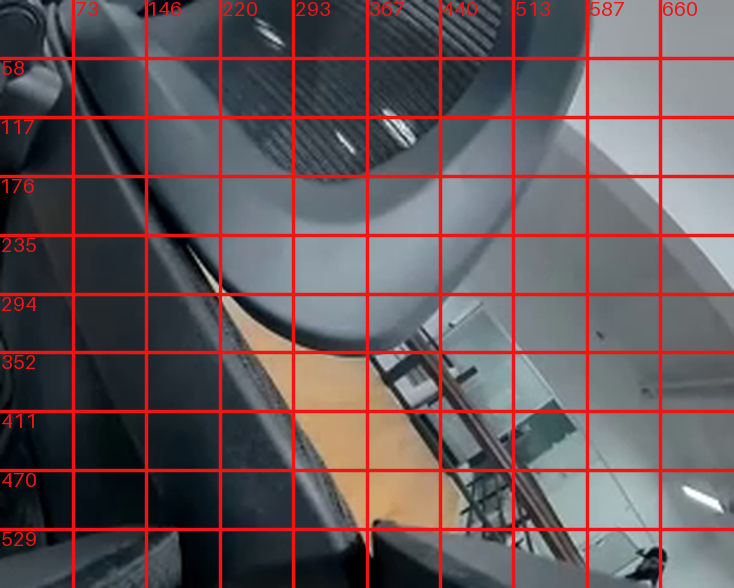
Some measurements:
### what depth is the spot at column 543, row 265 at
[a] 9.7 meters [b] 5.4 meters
b

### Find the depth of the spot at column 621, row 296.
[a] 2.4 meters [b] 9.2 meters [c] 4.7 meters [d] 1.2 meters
c

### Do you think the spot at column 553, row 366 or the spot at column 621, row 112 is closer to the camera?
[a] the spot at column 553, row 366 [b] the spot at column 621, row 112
b

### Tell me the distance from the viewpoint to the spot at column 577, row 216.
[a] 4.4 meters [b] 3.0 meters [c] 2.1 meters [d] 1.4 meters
a

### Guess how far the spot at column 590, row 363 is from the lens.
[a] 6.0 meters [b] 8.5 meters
a

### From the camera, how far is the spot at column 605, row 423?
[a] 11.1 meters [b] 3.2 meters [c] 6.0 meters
c

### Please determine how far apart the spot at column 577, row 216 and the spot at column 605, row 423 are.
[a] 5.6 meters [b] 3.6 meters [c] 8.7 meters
b

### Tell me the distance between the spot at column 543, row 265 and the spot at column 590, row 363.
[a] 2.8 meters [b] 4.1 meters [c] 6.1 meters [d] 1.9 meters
d

